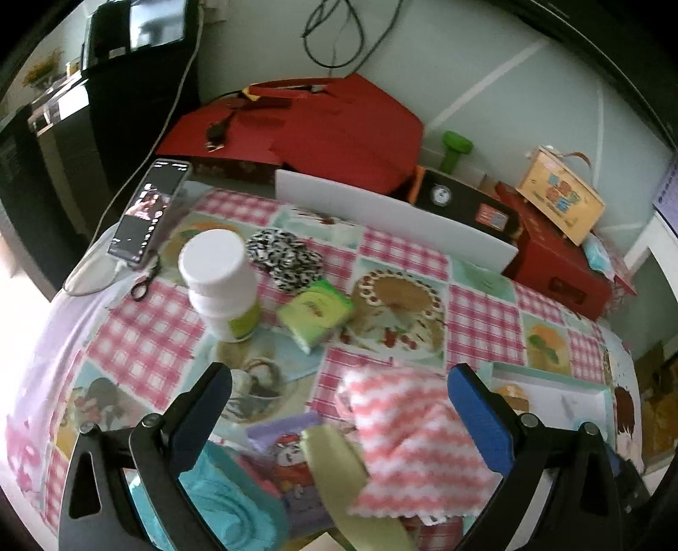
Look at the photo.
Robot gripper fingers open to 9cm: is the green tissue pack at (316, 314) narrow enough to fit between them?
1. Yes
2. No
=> 1
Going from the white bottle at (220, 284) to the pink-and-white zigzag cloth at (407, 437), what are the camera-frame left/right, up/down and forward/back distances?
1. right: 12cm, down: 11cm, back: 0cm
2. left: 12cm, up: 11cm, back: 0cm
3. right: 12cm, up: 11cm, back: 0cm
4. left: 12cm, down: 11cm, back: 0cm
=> 1
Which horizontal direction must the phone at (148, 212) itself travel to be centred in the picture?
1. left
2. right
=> 2
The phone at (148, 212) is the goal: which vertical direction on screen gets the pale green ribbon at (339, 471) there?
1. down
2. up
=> 2
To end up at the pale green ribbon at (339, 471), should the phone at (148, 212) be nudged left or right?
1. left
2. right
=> 2
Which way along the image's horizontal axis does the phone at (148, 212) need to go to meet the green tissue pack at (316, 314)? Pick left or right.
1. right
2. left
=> 1
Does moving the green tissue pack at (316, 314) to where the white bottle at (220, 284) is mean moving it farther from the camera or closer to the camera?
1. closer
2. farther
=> 1
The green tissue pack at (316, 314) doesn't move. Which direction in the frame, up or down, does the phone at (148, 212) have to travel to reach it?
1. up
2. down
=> 2
